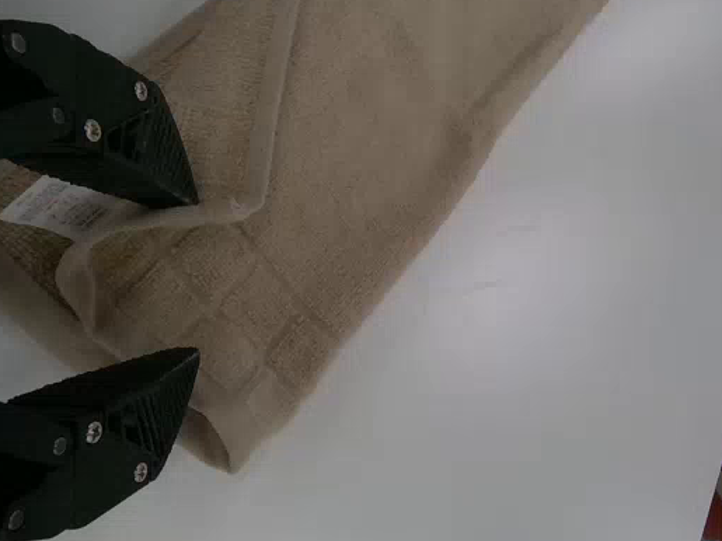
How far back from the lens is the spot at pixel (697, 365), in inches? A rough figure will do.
~19in.
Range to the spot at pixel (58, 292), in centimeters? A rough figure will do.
~21cm.
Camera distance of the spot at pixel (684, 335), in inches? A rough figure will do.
~19in.
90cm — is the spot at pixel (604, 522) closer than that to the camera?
Yes.
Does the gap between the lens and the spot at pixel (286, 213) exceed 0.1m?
Yes.
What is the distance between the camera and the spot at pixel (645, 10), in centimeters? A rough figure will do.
~47cm.
